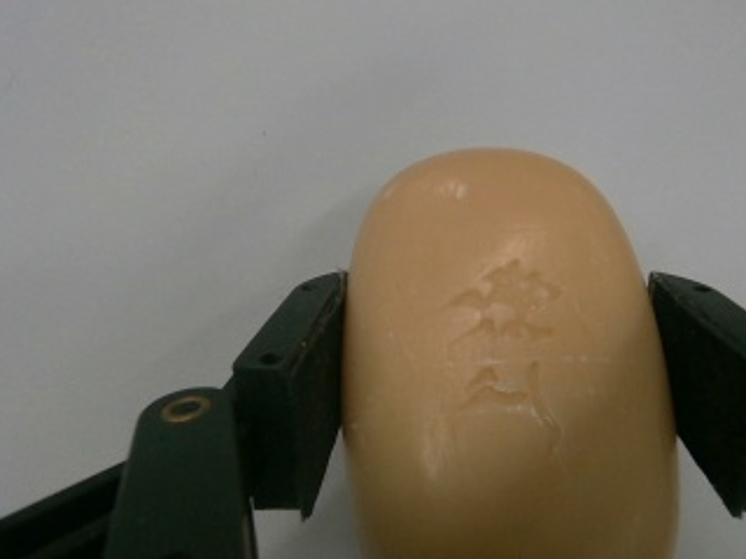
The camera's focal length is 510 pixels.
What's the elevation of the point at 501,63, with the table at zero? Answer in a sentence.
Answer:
It's 0 millimetres up.
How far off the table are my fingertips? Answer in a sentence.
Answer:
I'd estimate 16 millimetres.
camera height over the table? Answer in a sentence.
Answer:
It's 123 millimetres up.
